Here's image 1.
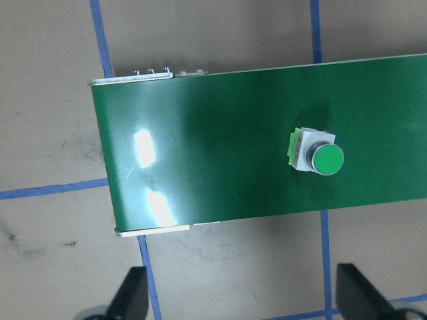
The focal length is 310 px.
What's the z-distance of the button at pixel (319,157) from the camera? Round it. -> 26 cm
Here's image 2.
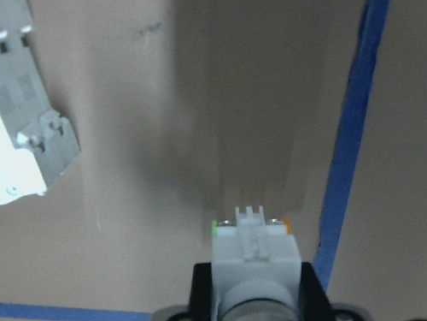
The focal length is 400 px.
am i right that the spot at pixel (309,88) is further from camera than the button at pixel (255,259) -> yes
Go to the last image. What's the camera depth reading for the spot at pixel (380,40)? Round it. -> 15 cm
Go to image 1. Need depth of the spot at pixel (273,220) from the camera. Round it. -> 41 cm
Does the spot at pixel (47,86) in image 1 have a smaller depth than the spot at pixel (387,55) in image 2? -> no
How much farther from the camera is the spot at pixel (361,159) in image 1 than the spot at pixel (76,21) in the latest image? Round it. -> 17 cm
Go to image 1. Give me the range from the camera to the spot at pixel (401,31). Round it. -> 36 cm
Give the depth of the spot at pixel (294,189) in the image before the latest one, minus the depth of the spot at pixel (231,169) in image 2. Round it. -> 15 cm
